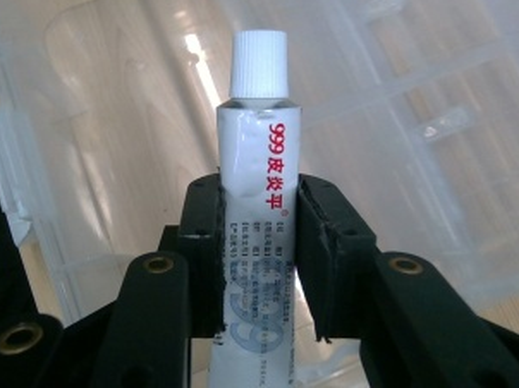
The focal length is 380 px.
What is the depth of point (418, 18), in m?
0.324
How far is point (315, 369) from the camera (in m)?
0.264
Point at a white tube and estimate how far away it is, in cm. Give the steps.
Position in the image: (258, 117)
Edge pixels: (226, 208), (295, 210)
Span in the image = √((295 − 226)² + (210 − 208)²) = 69 px
Actual span ≈ 1.8 cm
Depth = focal length × actual span ÷ span in the image = 380 × 1.8 ÷ 69 = 9.9 cm
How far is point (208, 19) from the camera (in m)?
0.316
